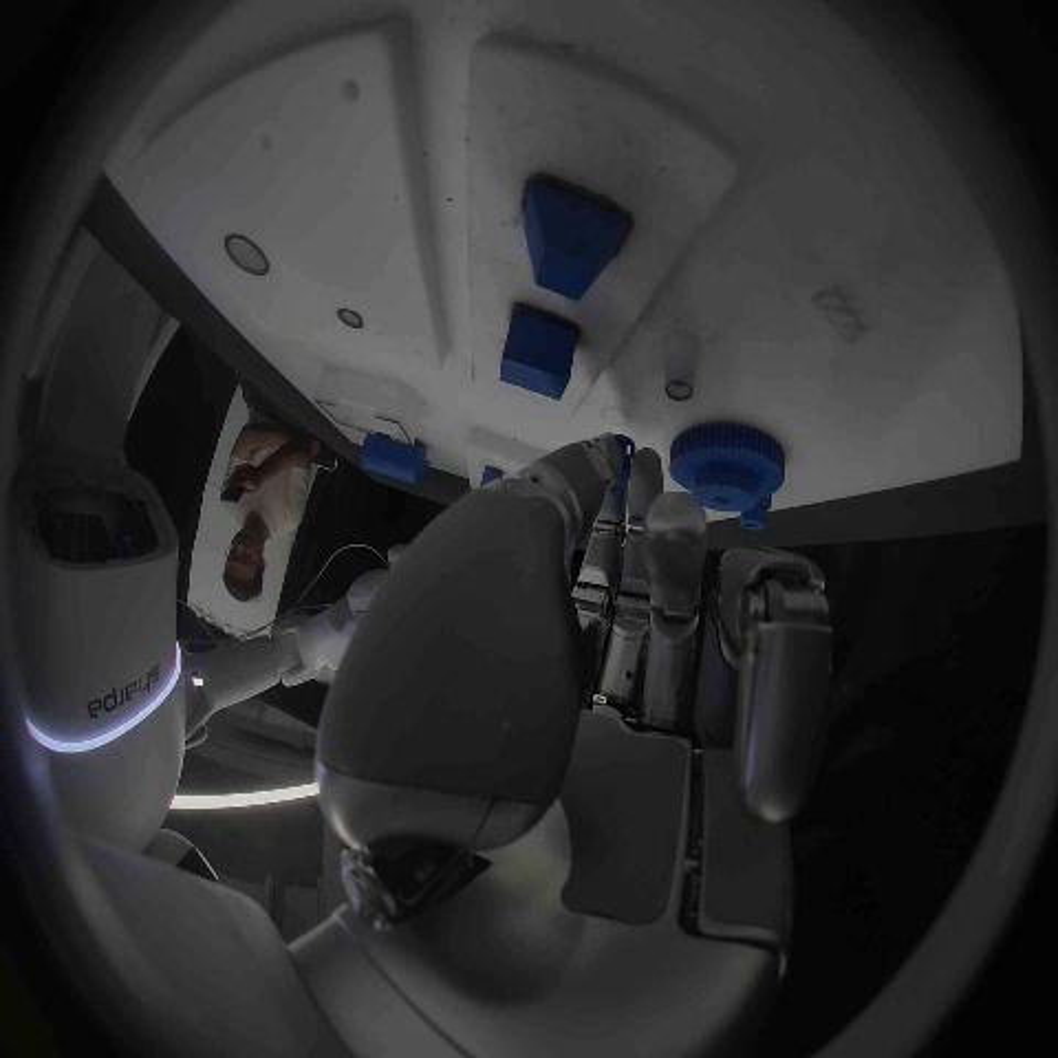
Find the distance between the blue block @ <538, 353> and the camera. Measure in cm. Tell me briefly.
Approximately 8.3 cm.

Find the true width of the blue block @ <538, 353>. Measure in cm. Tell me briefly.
I'd say 2.0 cm.

